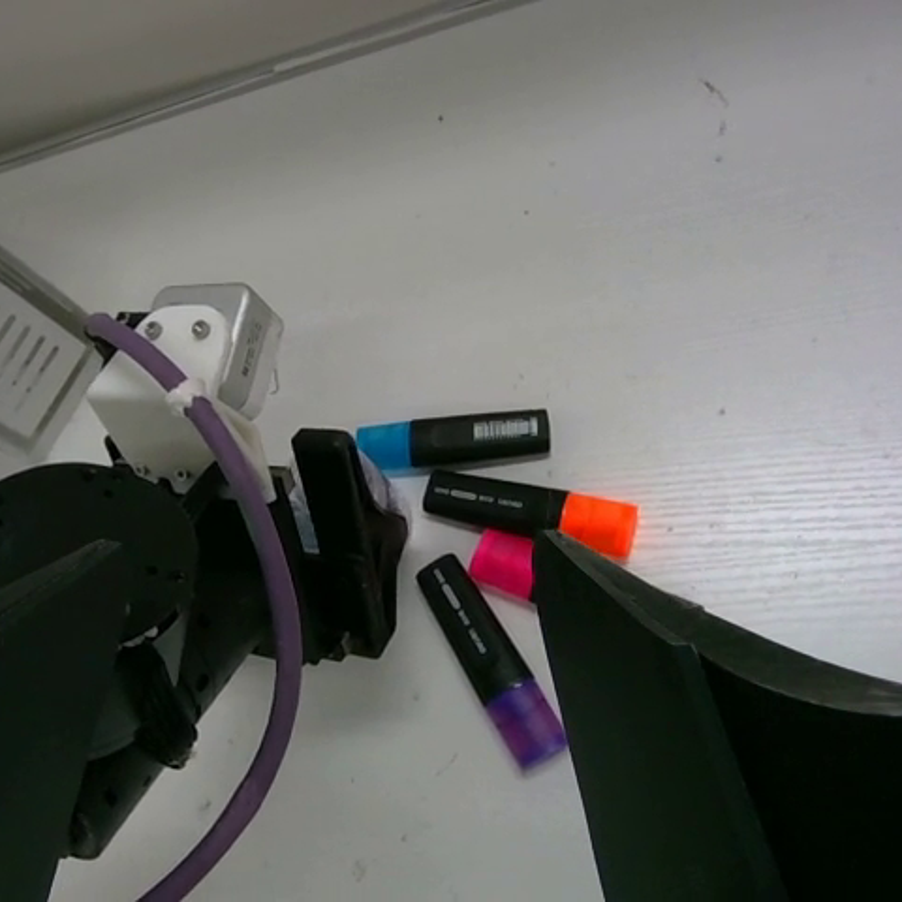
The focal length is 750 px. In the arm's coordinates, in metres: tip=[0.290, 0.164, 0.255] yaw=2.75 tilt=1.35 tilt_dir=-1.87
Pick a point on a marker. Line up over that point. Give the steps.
Marker: pixel (498, 675)
Where the gripper would land: (536, 700)
Offset right in the picture ≈ -0.016 m
Offset up in the picture ≈ 0.012 m
Picture right, in the arm's axes = (cos(yaw), sin(yaw)) = (cos(2.75), sin(2.75)) = (-0.924, 0.382)
Picture up, in the arm's axes = (-sin(yaw), cos(yaw)) = (-0.382, -0.924)
Move = offset right · picture right + offset up · picture up = -0.016 · (-0.924, 0.382) + 0.012 · (-0.382, -0.924) = (0.010, -0.017) m
Goal = tip + move = (0.290, 0.164) + (0.010, -0.017) = (0.300, 0.147) m
Length of the move = √(0.010² + (-0.017)²) = 0.01972 m
Lined up before the move (within 0.02 m)? 0.01972 < 0.02, so yes
